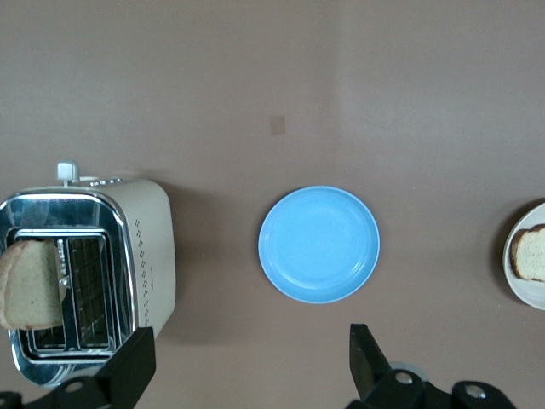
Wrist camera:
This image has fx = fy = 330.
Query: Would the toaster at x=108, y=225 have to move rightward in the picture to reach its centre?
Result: yes
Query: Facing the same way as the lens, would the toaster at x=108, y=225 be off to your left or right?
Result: left
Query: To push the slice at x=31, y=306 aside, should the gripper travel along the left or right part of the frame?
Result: left
